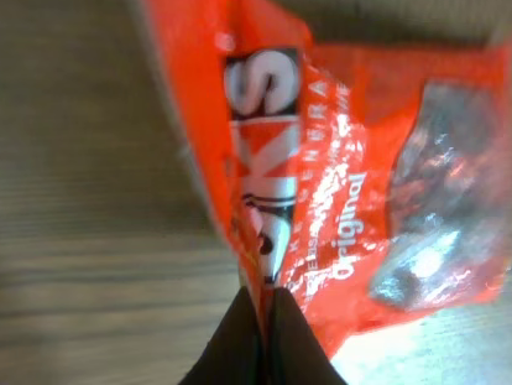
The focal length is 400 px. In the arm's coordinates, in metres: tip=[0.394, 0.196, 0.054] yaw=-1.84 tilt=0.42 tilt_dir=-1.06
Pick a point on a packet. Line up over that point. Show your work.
Packet: at (346, 136)
Where the gripper would land: (214, 232)
Error right in the image ≈ 0.046 m
Error up in the image ≈ 0.037 m
Image right, in the arm's axes = (cos(yaw), sin(yaw)) = (cos(-1.84), sin(-1.84)) = (-0.266, -0.964)
Image up, in the arm's axes = (-sin(yaw), cos(yaw)) = (0.964, -0.266)
Move = error right * image right + error up * image up = 0.046 * (-0.266, -0.964) + 0.037 * (0.964, -0.266) = (0.023, -0.054) m
New position = tip + move = (0.394, 0.196) + (0.023, -0.054) = (0.417, 0.142) m
Distance to move = sqrt(0.023^2 + (-0.054)^2) = 0.059 m
Lined up before moving (within 0.02 m)? 0.059 >= 0.02, so no
